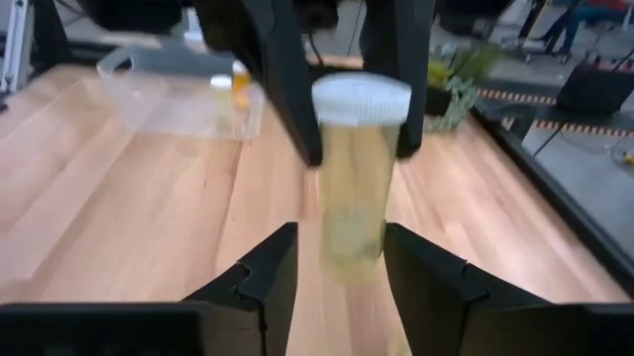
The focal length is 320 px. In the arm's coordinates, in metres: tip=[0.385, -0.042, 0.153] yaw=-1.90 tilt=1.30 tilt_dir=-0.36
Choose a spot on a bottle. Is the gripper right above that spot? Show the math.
Bottle: pixel (358, 178)
Going straight down, the gripper lands at: (345, 234)
Gap right in the image ≈ -0.002 m
Gap up in the image ≈ -0.004 m
Image right, in the arm's axes = (cos(yaw), sin(yaw)) = (cos(-1.90), sin(-1.90)) = (-0.323, -0.946)
Image up, in the arm's axes = (-sin(yaw), cos(yaw)) = (0.946, -0.323)
Move = gap right * image right + gap up * image up = -0.002 * (-0.323, -0.946) + (-0.004) * (0.946, -0.323) = (-0.003, 0.003) m
New position = tip + move = (0.385, -0.042) + (-0.003, 0.003) = (0.382, -0.039) m
Length of the move = sqrt((-0.003)^2 + 0.003^2) = 0.004 m
Lined up (within 0.02 m)? 0.004 < 0.02, so yes
